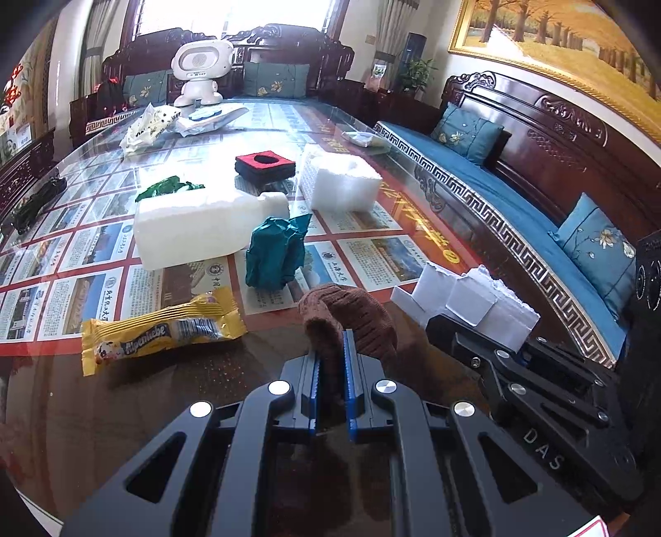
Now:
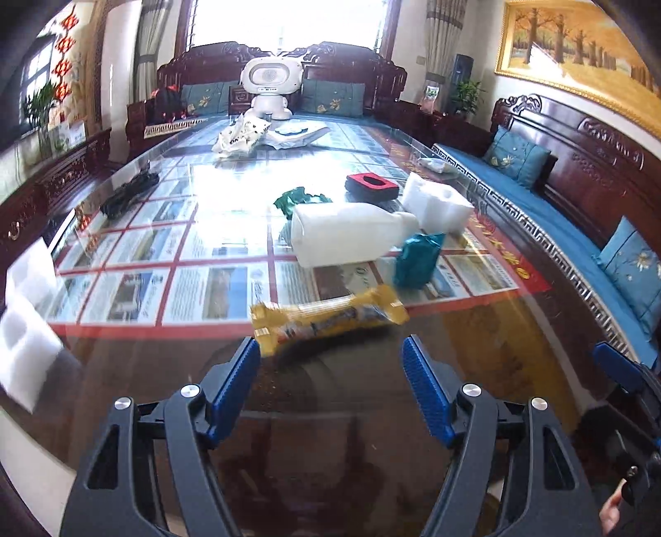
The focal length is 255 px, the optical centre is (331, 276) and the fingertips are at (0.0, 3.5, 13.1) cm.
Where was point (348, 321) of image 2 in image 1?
[163, 339]
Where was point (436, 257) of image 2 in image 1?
[296, 246]
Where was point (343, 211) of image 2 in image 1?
[189, 199]
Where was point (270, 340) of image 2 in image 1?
[92, 360]
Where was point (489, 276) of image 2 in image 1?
[398, 263]
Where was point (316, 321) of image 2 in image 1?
[125, 340]
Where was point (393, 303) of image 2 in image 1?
[230, 312]
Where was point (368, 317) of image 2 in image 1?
[184, 333]
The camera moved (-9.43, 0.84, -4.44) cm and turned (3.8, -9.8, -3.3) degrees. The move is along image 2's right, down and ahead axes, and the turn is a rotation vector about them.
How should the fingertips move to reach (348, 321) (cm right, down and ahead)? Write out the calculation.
In image 1: (163, 339)
Lens distortion: too large to triangulate
Depth by eye ≈ 18.4 cm
Right of the camera = (x - centre x) · depth / focal length = (348 - 331) · 18.4 / 255 = 1.2 cm
Down from the camera = (y - centre y) · depth / focal length = (321 - 276) · 18.4 / 255 = 3.2 cm
From the fingertips = (right, down, depth) - fingertips = (1.2, 3.2, 18.4) - (0.0, 3.5, 13.1) = (1.2, -0.3, 5.3) cm
Between the fingers? no
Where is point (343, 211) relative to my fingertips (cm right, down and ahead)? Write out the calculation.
In image 1: (189, 199)
Lens distortion: too large to triangulate
Depth by eye ≈ 23.7 cm
Right of the camera ≈ 1.1 cm
Down from the camera ≈ -6.2 cm
From the fingertips = (right, down, depth) - fingertips = (1.1, -6.2, 23.7) - (0.0, 3.5, 13.1) = (1.1, -9.7, 10.6) cm
Between the fingers? no
